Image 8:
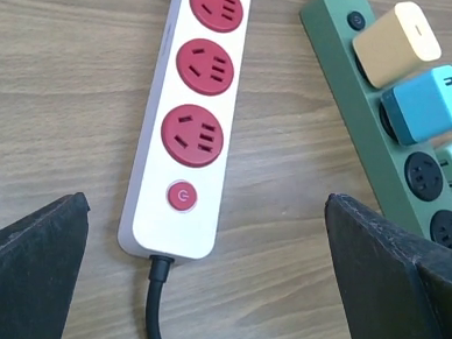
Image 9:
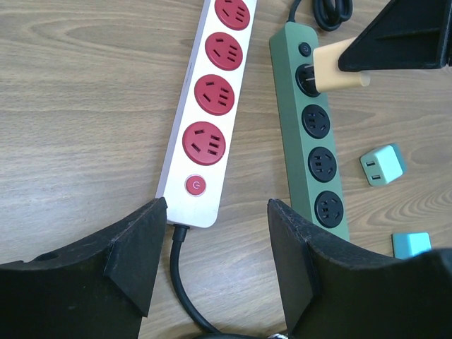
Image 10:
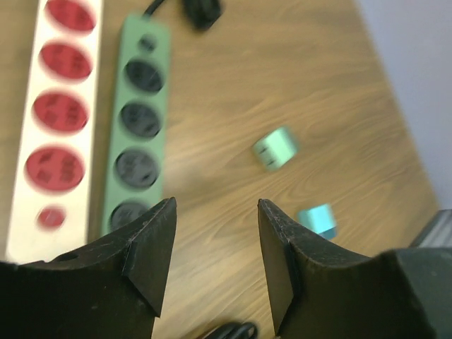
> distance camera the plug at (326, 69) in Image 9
About 25.2 centimeters.
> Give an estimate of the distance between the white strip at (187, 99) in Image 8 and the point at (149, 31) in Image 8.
About 6.6 centimeters.
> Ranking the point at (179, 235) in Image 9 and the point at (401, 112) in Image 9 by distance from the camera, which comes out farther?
The point at (401, 112) in Image 9.
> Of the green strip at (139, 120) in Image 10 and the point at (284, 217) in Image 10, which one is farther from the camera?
The green strip at (139, 120) in Image 10.
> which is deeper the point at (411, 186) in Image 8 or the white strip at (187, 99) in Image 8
The point at (411, 186) in Image 8.
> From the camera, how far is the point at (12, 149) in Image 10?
About 21.0 centimeters.
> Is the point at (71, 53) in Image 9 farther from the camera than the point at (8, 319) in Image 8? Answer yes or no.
Yes.
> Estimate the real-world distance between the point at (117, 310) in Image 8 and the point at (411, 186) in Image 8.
About 21.1 centimeters.
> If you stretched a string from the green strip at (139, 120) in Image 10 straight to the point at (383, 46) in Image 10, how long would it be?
About 65.8 centimeters.
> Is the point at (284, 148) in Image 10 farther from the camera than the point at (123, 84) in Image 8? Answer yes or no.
Yes.
